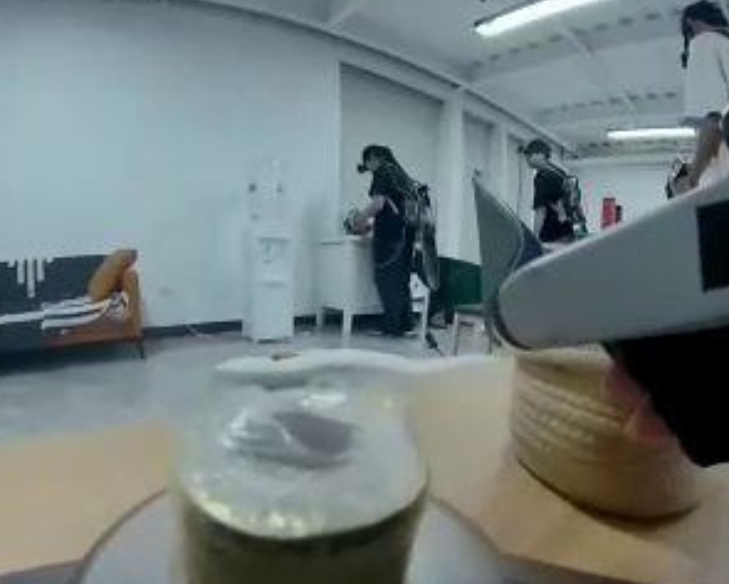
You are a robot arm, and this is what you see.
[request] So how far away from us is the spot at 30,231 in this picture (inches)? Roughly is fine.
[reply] 79 in
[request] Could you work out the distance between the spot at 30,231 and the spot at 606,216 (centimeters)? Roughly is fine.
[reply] 337 cm
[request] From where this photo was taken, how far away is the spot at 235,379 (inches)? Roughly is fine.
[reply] 27 in
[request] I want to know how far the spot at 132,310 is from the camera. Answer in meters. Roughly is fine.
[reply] 1.90 m
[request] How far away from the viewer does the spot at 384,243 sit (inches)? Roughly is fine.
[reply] 121 in
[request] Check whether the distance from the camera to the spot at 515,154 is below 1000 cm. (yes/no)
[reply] yes
